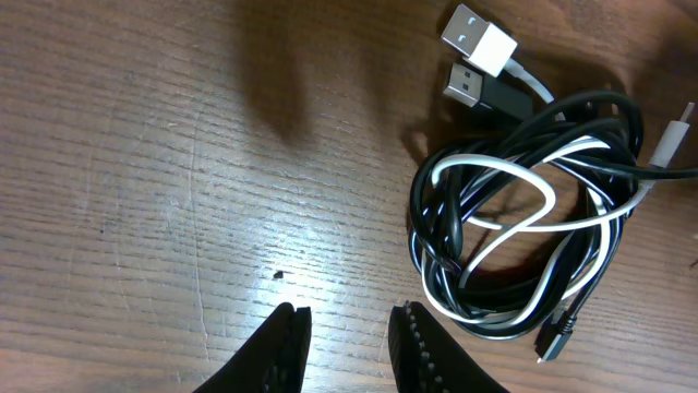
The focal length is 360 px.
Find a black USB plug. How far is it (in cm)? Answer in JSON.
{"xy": [500, 104], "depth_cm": 12.2}
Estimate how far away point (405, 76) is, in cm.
12.5
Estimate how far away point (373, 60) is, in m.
0.121
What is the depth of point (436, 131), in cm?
13.5
